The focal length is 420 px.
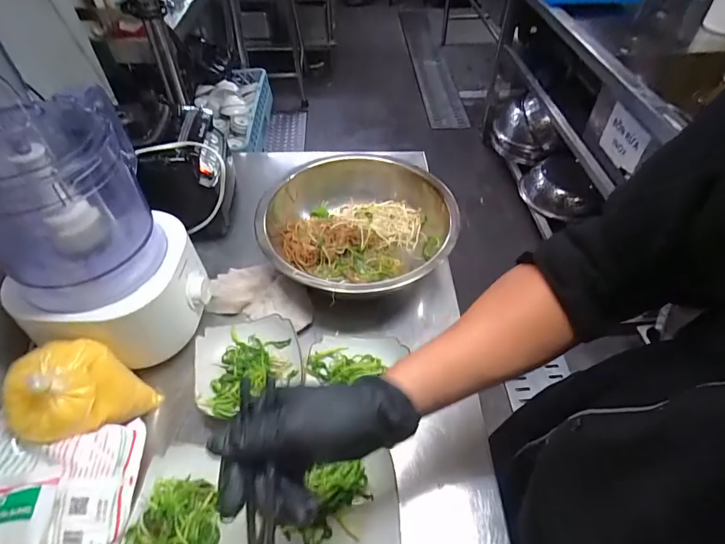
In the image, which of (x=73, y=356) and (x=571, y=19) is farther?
(x=571, y=19)

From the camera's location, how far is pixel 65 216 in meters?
0.468

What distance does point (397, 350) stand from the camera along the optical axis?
56.6cm

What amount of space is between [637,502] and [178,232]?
56.1 centimetres

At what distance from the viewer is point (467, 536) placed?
0.452 m

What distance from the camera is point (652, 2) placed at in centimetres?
205.8

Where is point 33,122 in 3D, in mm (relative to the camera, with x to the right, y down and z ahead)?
(-346, -157, 439)

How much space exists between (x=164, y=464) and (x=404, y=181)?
0.555 meters

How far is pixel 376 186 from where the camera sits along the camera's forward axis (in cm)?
76.2

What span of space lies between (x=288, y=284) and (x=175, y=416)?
23.4 cm

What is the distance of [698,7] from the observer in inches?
70.85

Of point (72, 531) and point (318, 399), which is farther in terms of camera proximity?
point (72, 531)

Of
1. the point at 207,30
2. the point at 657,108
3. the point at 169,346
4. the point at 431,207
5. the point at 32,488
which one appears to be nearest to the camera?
the point at 32,488

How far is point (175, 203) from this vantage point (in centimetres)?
66.9

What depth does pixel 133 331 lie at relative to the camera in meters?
0.547

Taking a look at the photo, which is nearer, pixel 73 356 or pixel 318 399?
pixel 318 399

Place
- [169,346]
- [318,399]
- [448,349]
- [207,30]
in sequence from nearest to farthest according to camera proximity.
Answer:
[318,399]
[448,349]
[169,346]
[207,30]

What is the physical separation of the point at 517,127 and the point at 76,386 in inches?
85.49

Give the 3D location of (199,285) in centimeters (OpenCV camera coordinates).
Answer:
(-22.4, 1.8, 57.5)

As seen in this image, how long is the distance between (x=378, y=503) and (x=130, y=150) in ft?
1.845

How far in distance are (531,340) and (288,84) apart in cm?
261.4

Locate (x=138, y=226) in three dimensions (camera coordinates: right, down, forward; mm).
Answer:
(-275, -56, 513)

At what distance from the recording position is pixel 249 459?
0.287 metres
